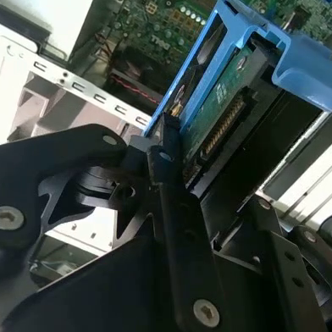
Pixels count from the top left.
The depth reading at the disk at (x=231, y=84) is 0.119 m.
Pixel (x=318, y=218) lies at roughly 0.602 m from the camera.
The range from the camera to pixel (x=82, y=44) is 0.344 m.
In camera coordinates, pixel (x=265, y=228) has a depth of 0.111 m.
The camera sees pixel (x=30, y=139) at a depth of 0.095 m.
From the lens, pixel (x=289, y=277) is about 0.084 m away.
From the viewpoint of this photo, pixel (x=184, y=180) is 0.112 m away.
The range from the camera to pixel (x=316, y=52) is 0.102 m.
